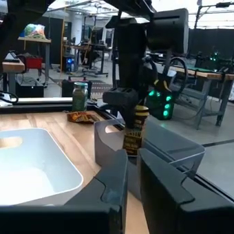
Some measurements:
Q1. how far forward along the gripper's pointing direction is the lid at (139, 111) relative to the finger tips
A rough figure will do.
A1. The lid at (139, 111) lies ahead of the gripper tips, along the gripper axis, by 364 millimeters.

Q2. Is the lid at (139, 111) found on the right side of the jaws from the camera's view? True or false?
A2. True

Q3. Whether the jar at (133, 133) is to the gripper's right. True or false?
A3. True

Q4. i need the depth for the jar at (133, 133)
A rough figure will do.
A4. The jar at (133, 133) has a depth from the camera of 493 millimeters.

